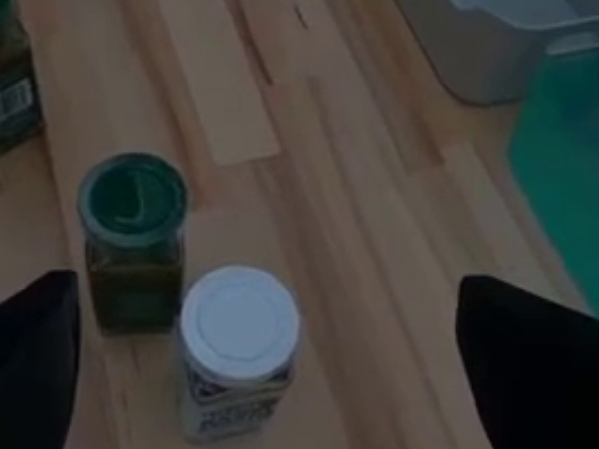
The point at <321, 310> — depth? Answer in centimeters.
40.1

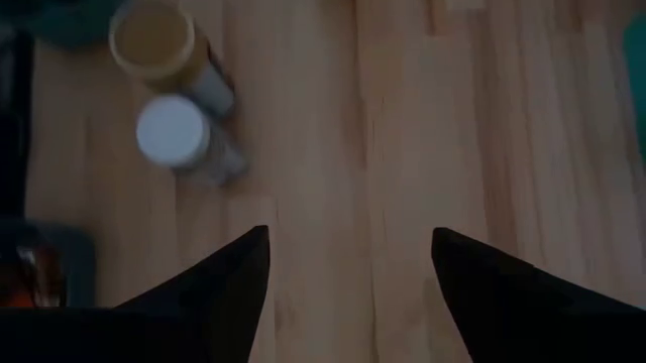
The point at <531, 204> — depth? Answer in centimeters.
31.3

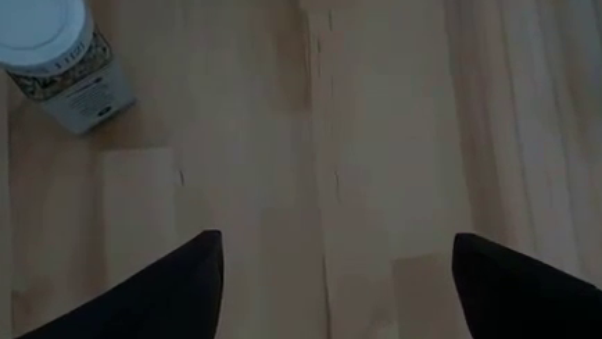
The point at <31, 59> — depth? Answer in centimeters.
17.2

